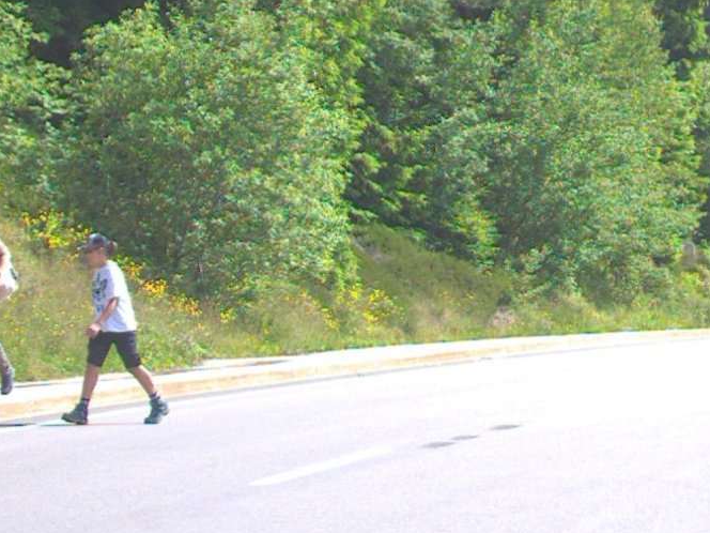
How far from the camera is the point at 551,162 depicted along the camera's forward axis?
68577 mm

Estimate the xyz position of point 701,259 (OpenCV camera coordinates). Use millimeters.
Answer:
(7412, -145, 78199)

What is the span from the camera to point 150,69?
164ft

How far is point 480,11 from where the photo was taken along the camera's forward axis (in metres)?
66.7

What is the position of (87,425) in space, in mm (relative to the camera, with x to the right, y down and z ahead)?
(-2074, 1227, 28689)

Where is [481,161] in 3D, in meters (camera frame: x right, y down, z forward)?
(2.29, -1.89, 66.54)

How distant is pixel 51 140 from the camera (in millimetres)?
52006

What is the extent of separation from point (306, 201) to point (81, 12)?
7.83 meters

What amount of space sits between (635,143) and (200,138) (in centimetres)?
2226

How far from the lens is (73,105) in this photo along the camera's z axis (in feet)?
161

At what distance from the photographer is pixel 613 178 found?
6934 centimetres

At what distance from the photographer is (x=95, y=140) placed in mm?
49517

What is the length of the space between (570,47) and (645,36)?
2005 millimetres

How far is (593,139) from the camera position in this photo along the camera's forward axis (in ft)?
228

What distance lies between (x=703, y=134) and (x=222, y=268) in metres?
25.8

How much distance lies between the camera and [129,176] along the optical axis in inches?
2176
